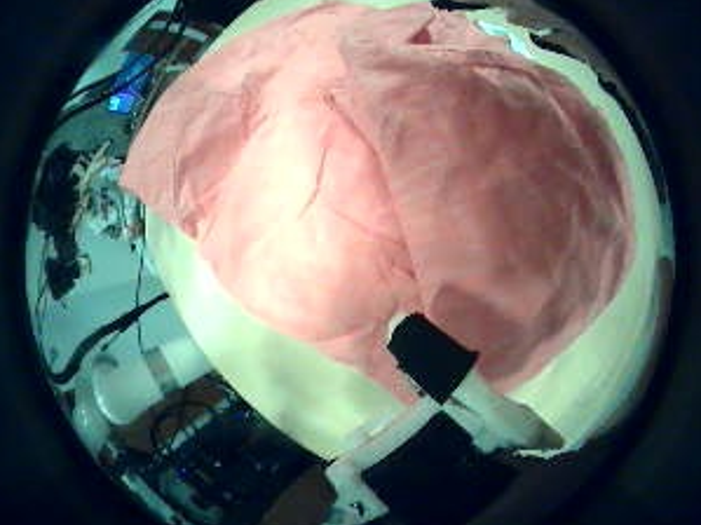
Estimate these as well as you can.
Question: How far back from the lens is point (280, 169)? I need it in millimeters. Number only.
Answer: 105

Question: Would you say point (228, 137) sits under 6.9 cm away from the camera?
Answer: No

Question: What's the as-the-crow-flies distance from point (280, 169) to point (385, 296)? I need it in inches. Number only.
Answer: 4.2

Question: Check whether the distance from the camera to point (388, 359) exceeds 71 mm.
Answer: Yes

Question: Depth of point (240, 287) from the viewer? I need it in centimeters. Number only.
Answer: 11.9

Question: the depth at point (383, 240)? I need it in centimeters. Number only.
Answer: 9.9

